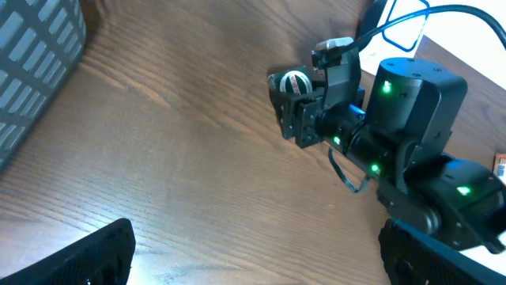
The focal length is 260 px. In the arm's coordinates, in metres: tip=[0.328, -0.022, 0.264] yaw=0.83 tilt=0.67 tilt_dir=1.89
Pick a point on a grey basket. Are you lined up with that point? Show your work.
Grey basket: at (43, 27)
Where the gripper would land if it went straight down: (181, 188)
Error right in the image ≈ -0.124 m
Error up in the image ≈ 0.134 m
Image right, in the arm's axes = (cos(yaw), sin(yaw)) = (cos(0.83), sin(0.83)) = (0.675, 0.738)
Image up, in the arm's axes = (-sin(yaw), cos(yaw)) = (-0.738, 0.675)
Move = error right × image right + error up × image up = -0.124 × (0.675, 0.738) + 0.134 × (-0.738, 0.675) = (-0.183, -0.001) m
Target = tip + move = (0.328, -0.022) + (-0.183, -0.001) = (0.145, -0.023) m
Distance to move = √((-0.183)² + (-0.001)²) = 0.183 m
Lined up (within 0.02 m)? 0.183 ≥ 0.02, so no
